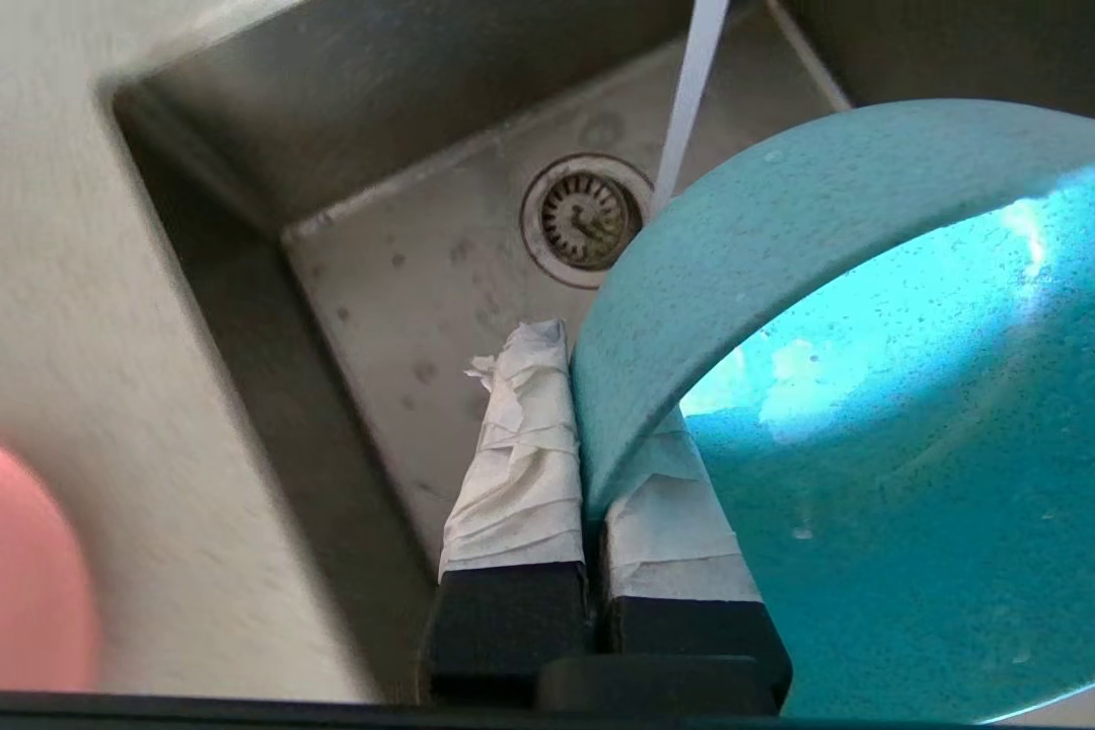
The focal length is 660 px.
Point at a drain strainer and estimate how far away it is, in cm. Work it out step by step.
Location: (588, 194)
Endpoints: (541, 267), (618, 160)
Size in the image = √((618 - 541)² + (267 - 160)²) = 132 px
Real size ≈ 11.5 cm
Distance from the camera = focal length · real size / size in the image = 660 · 11.5 / 132 = 57.5 cm
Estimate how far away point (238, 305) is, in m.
0.378
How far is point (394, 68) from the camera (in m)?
0.435
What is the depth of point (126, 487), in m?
0.295
